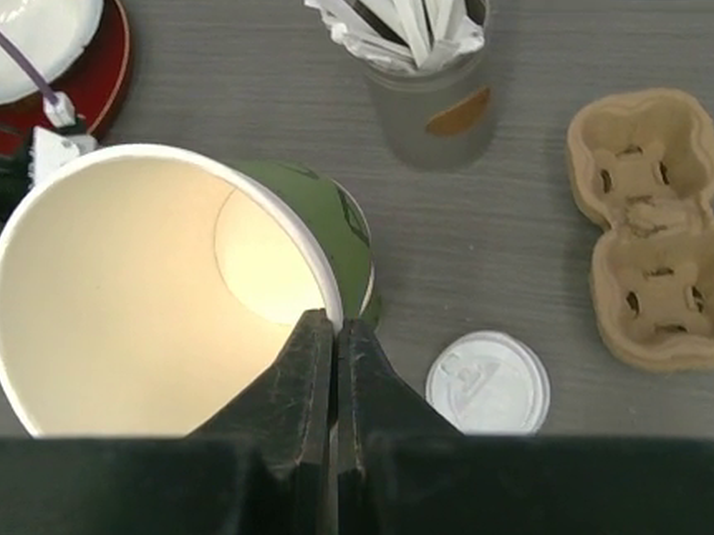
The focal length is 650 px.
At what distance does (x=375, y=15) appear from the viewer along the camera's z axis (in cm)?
51.2

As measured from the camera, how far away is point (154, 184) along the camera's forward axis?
0.545ft

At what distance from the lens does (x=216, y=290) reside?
0.215 metres

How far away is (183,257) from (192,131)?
503mm

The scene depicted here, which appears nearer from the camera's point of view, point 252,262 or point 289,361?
point 289,361

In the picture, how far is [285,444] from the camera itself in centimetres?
7.6

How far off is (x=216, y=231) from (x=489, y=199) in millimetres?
400

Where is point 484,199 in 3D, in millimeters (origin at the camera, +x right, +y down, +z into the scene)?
(113, -60, 576)

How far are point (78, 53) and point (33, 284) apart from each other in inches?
24.16

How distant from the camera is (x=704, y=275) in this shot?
47.6 cm

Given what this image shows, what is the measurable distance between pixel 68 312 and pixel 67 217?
0.092 ft

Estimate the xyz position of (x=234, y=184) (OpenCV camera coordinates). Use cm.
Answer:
(-2.5, -1.7, 13.1)

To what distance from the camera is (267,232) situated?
0.209 meters

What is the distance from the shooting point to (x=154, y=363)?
18.8 cm

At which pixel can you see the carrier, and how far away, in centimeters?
(661, 234), 46.6 centimeters

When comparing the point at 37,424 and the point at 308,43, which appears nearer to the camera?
the point at 37,424

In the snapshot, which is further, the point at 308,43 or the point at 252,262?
the point at 308,43

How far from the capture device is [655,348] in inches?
17.40

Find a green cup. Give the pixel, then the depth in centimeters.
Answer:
(146, 297), 19.1 centimeters
